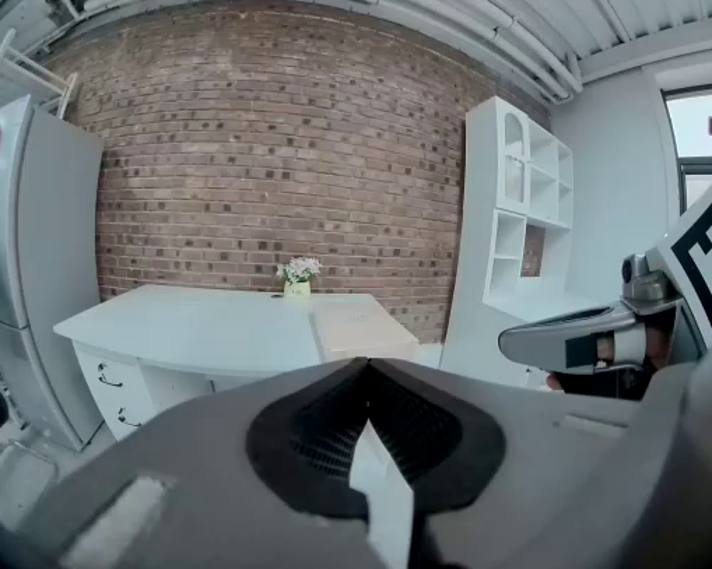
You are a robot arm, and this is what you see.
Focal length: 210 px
Find the depth of the flower pot.
about 89.5 cm
What's the z-distance of the point at (308,70) from the camera?
about 77.0 cm
Camera distance of the brick wall @ (263,113)?
about 79.2 cm
